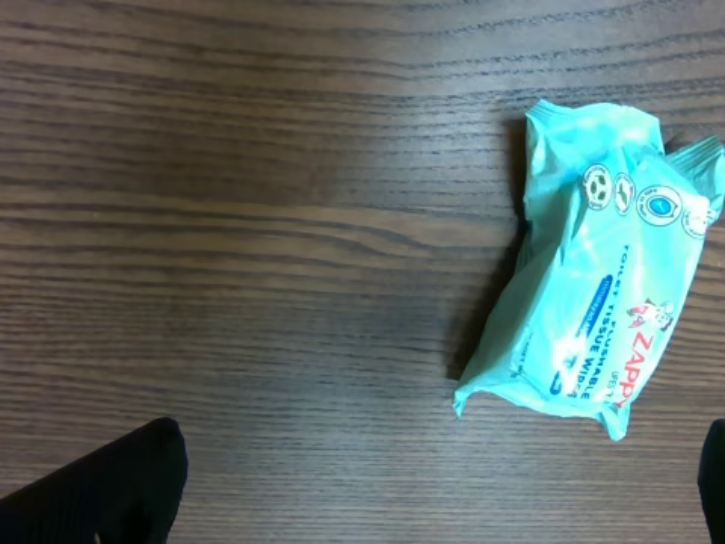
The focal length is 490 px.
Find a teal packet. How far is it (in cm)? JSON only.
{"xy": [624, 203], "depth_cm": 15.9}
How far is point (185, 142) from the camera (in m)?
0.17
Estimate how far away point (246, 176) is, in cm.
17.8
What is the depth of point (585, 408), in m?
0.19
